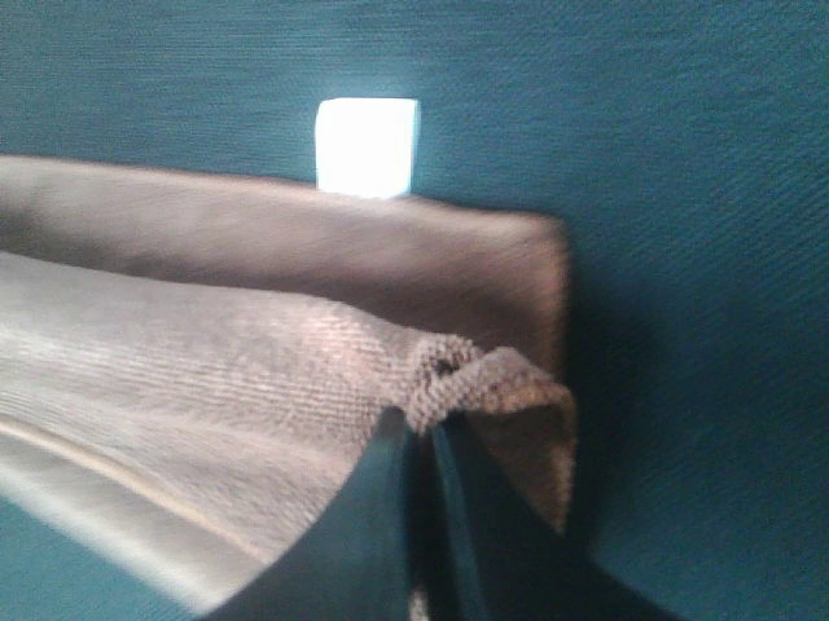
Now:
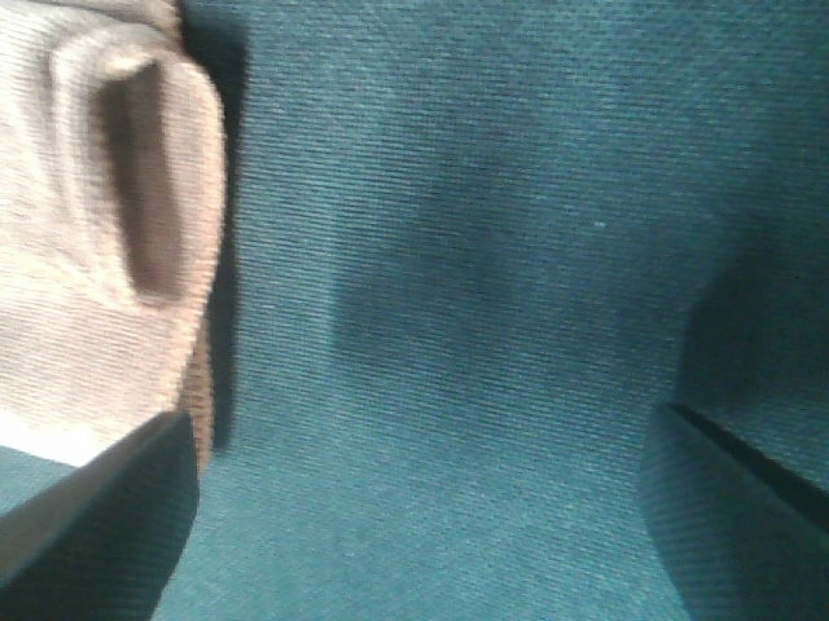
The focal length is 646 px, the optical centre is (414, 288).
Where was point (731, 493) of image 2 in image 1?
on the gripper
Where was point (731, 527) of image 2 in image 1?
on the gripper
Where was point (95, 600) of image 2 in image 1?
on the gripper
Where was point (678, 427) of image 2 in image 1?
on the gripper
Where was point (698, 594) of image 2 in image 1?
on the gripper
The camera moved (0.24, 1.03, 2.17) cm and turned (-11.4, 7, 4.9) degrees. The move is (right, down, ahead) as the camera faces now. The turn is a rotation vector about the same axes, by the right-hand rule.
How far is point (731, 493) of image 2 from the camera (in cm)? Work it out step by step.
In image 1: it moves with the camera, so can't triangulate
Depth ≈ 9.2 cm
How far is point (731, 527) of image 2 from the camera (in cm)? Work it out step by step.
In image 1: it moves with the camera, so can't triangulate
Depth ≈ 9.2 cm
